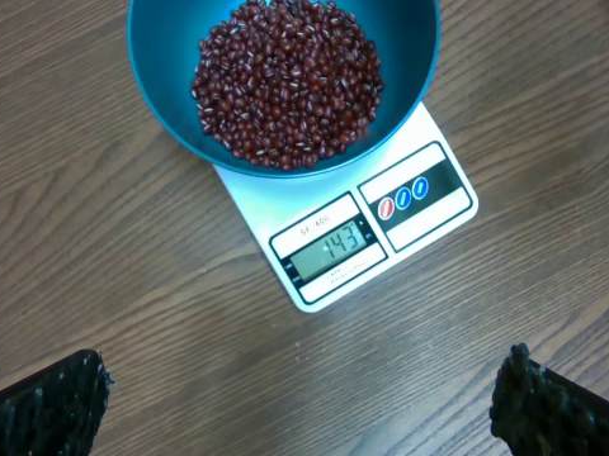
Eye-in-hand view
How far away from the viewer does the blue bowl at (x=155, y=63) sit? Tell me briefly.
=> 23.7 cm or so.
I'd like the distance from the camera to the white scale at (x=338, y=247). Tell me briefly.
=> Somewhere near 29.4 cm.
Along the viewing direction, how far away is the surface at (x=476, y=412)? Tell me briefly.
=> Somewhere near 29.8 cm.
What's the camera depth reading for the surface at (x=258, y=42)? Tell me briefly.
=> Approximately 26.9 cm.
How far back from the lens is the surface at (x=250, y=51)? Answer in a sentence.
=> I'd estimate 26.8 cm.
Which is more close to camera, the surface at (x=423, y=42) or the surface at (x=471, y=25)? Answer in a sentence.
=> The surface at (x=423, y=42) sits closer.
